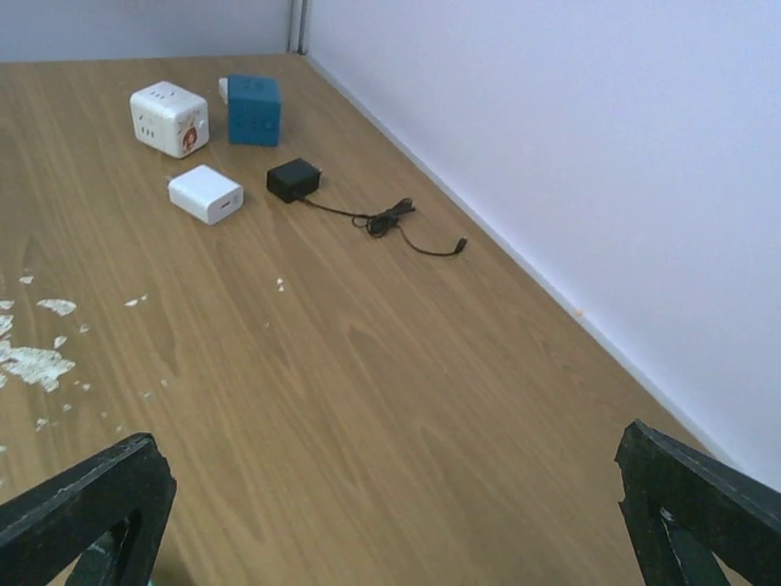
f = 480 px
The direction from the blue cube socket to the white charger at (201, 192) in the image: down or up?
Down
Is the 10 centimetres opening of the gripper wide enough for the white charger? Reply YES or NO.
YES
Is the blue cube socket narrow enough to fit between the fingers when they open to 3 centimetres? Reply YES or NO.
NO
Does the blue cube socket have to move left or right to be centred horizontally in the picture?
Right
